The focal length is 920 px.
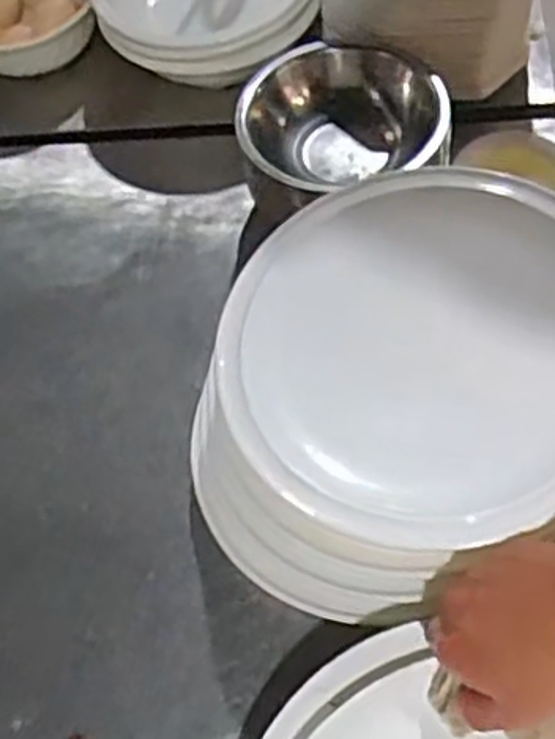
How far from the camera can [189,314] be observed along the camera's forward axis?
0.872 m

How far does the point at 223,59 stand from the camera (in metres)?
0.908

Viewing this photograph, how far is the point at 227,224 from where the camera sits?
90.0 cm

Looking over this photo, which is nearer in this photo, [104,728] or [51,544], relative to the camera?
[104,728]

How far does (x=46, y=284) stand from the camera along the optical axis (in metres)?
0.904

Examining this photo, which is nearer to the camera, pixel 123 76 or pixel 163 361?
pixel 163 361

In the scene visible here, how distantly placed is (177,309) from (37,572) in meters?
0.263

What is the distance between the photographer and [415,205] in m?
0.701

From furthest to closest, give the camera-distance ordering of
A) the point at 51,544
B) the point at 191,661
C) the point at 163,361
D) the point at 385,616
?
the point at 163,361
the point at 51,544
the point at 191,661
the point at 385,616

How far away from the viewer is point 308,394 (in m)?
0.635

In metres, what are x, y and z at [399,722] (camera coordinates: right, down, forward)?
(0.078, 0.225, 0.580)

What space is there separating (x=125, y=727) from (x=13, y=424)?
28.9 cm

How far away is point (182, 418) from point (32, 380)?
0.141 meters

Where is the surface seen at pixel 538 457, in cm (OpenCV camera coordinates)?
(16.9, 5.7, 58.2)

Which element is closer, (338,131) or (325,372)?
(325,372)

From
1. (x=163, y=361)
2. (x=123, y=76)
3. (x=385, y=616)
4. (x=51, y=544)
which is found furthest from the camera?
(x=123, y=76)

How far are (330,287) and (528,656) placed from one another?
30.7cm

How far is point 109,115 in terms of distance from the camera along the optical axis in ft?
3.506

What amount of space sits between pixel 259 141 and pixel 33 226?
0.288 m

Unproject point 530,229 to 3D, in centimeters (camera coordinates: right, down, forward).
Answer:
(18.9, -10.5, 67.3)

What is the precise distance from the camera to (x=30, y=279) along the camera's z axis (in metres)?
0.917

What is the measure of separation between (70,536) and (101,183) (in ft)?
1.217

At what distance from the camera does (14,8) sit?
1026 mm
